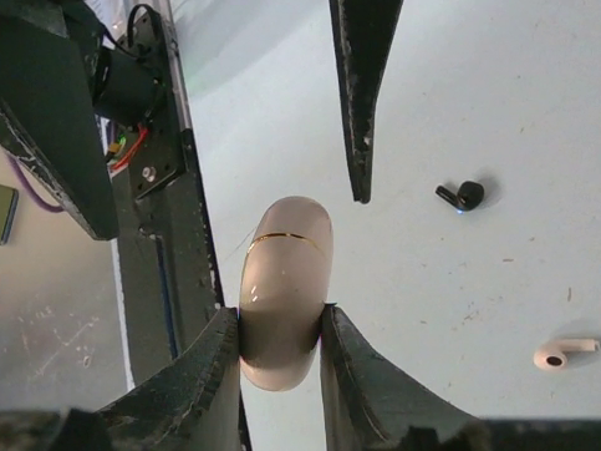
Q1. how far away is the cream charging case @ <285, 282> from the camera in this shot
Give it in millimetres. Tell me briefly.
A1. Relative to the camera, the cream charging case @ <285, 282> sits at a depth of 130 millimetres.

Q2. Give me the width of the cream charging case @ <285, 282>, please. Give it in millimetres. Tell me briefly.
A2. The breadth of the cream charging case @ <285, 282> is about 22 millimetres.

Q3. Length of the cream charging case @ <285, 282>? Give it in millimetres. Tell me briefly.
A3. The overall length of the cream charging case @ <285, 282> works out to 54 millimetres.

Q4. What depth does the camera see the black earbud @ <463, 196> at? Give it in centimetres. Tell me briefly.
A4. The distance from the camera to the black earbud @ <463, 196> is 31.7 centimetres.

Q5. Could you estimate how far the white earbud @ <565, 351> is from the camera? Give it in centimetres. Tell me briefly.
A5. The z-distance from the camera to the white earbud @ <565, 351> is 28.1 centimetres.

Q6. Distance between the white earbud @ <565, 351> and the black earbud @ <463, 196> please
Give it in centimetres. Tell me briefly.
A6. Straight-line distance, the white earbud @ <565, 351> to the black earbud @ <463, 196>: 10.2 centimetres.

